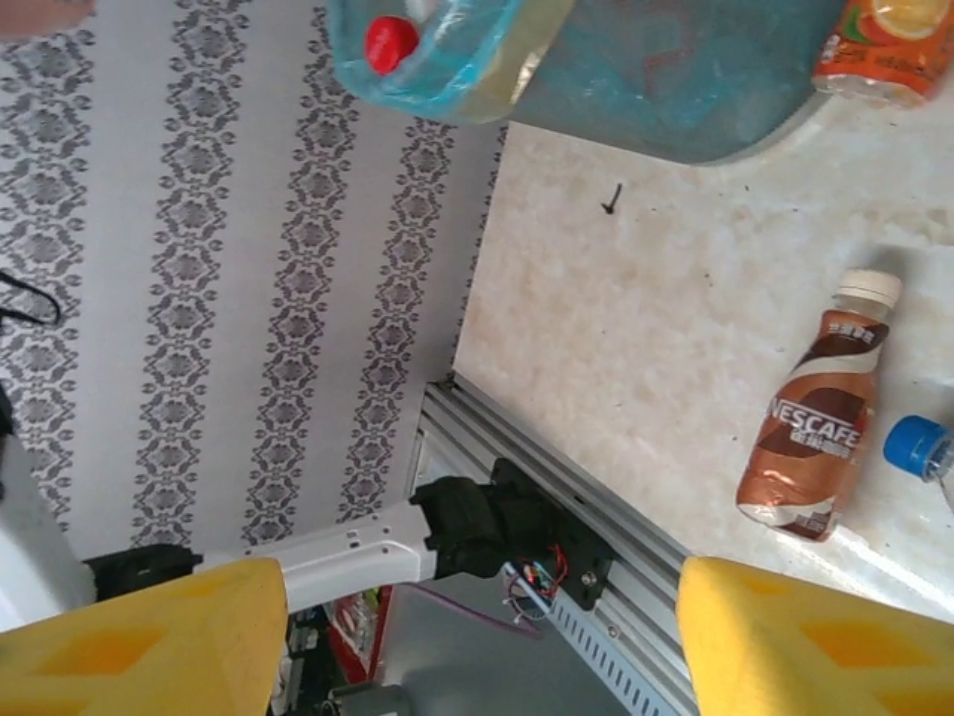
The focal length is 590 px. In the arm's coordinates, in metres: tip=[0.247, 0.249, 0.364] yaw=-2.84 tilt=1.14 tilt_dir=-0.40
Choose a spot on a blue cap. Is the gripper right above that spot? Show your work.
Blue cap: pixel (913, 439)
Going straight down, the gripper lands: right of the image
Gap right in the image ≈ -0.061 m
Gap up in the image ≈ 0.033 m
Image right, in the arm's axes = (cos(yaw), sin(yaw)) = (cos(-2.84), sin(-2.84)) = (-0.955, -0.297)
Image up, in the arm's axes = (-sin(yaw), cos(yaw)) = (0.297, -0.955)
Move = gap right × image right + gap up × image up = -0.061 × (-0.955, -0.297) + 0.033 × (0.297, -0.955) = (0.068, -0.013) m
Target = tip + move = (0.247, 0.249) + (0.068, -0.013) = (0.315, 0.236) m
Length of the move = √(0.068² + (-0.013)²) = 0.069 m
Lined up (within 0.02 m)? 0.069 ≥ 0.02, so no
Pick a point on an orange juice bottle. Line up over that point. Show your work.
Orange juice bottle: pixel (889, 51)
Going straight down, the gripper lands: right of the image
Gap right in the image ≈ -0.039 m
Gap up in the image ≈ 0.239 m
Image right, in the arm's axes = (cos(yaw), sin(yaw)) = (cos(-2.84), sin(-2.84)) = (-0.955, -0.297)
Image up, in the arm's axes = (-sin(yaw), cos(yaw)) = (0.297, -0.955)
Move = gap right × image right + gap up × image up = -0.039 × (-0.955, -0.297) + 0.239 × (0.297, -0.955) = (0.108, -0.217) m
Target = tip + move = (0.247, 0.249) + (0.108, -0.217) = (0.355, 0.032) m
Length of the move = √(0.108² + (-0.217)²) = 0.242 m
Lined up before moving (within 0.02 m)? 0.242 ≥ 0.02, so no
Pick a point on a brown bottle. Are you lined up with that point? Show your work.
Brown bottle: pixel (799, 478)
Going straight down, the gripper lands: right of the image
Gap right in the image ≈ -0.114 m
Gap up in the image ≈ 0.013 m
Image right, in the arm's axes = (cos(yaw), sin(yaw)) = (cos(-2.84), sin(-2.84)) = (-0.955, -0.297)
Image up, in the arm's axes = (-sin(yaw), cos(yaw)) = (0.297, -0.955)
Move = gap right × image right + gap up × image up = -0.114 × (-0.955, -0.297) + 0.013 × (0.297, -0.955) = (0.113, 0.021) m
Target = tip + move = (0.247, 0.249) + (0.113, 0.021) = (0.360, 0.270) m
Length of the move = √(0.113² + 0.021²) = 0.115 m
Lined up (within 0.02 m)? 0.115 ≥ 0.02, so no
